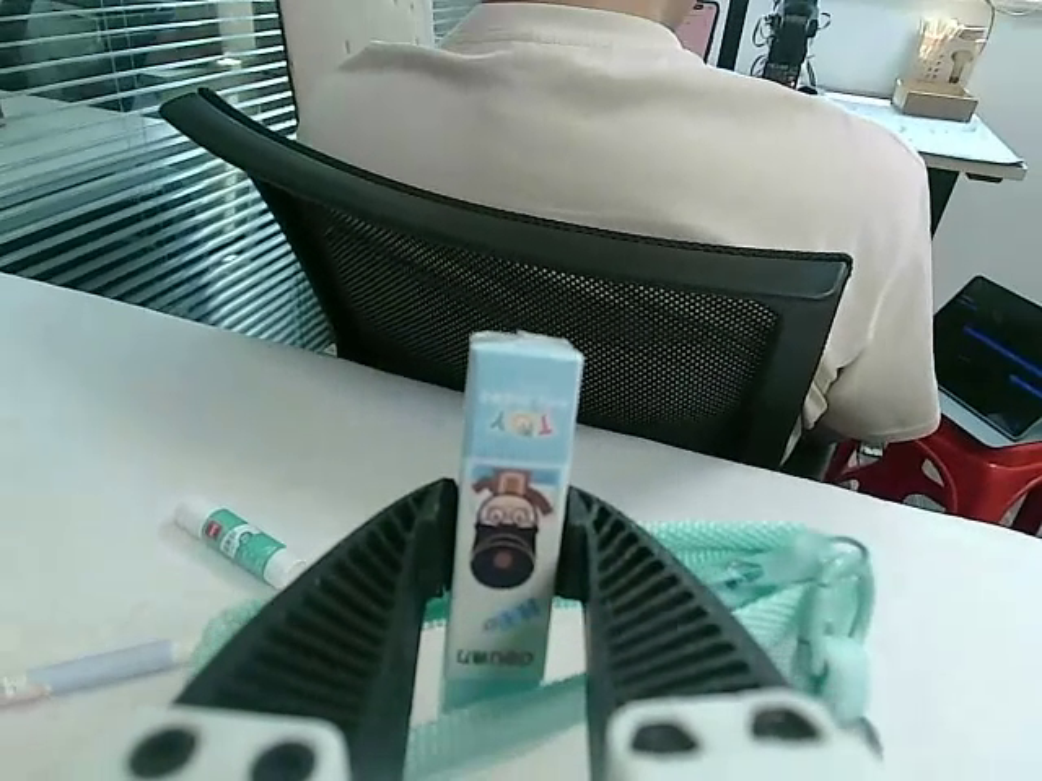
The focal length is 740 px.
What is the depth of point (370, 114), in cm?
47.2
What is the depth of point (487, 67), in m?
0.44
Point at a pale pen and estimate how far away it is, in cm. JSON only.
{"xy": [88, 667], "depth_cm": 31.7}
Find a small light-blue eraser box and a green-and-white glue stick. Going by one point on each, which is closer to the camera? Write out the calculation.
Small light-blue eraser box: pixel (513, 505), depth ≈ 12.6 cm
Green-and-white glue stick: pixel (236, 541), depth ≈ 37.5 cm
Depths: 12.6 < 37.5
Closer: small light-blue eraser box
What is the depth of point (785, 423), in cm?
47.9
